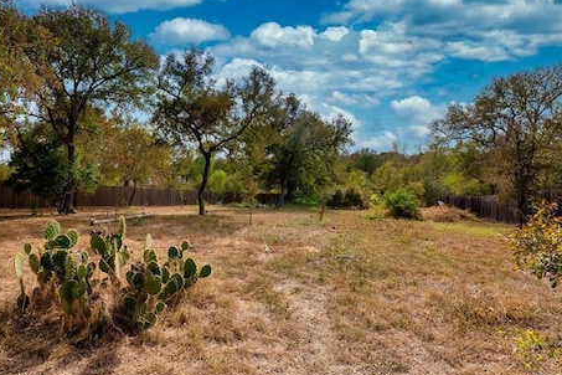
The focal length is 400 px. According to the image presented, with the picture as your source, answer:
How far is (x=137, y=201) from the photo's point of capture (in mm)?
24523

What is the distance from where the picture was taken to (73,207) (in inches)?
659

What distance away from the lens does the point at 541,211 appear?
2.16 metres

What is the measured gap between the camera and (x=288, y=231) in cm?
1134

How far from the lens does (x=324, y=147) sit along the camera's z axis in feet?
86.0

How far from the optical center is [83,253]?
3.96 meters

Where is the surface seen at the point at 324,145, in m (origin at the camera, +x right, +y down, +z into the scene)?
(2.81, -2.73, 26.15)

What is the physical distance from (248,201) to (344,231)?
9021 mm

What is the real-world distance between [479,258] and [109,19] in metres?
13.3

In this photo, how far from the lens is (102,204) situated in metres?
21.6

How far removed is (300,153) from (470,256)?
17.9 metres

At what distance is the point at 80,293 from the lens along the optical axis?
3324mm

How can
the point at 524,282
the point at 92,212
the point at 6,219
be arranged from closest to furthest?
the point at 524,282
the point at 6,219
the point at 92,212

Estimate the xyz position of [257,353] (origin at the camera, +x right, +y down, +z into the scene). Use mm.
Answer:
(-202, 1390, 3371)

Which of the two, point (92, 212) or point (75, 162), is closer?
point (75, 162)

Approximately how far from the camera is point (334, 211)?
69.5ft

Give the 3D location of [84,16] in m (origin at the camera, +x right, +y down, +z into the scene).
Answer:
(-6.55, -5.69, 12.96)

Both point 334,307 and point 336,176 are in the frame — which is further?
point 336,176

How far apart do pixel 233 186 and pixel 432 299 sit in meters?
22.3

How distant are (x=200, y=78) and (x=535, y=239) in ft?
46.2

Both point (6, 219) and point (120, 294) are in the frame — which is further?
point (6, 219)

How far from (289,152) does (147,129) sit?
389 inches

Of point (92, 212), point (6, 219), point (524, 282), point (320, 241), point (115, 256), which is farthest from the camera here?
point (92, 212)
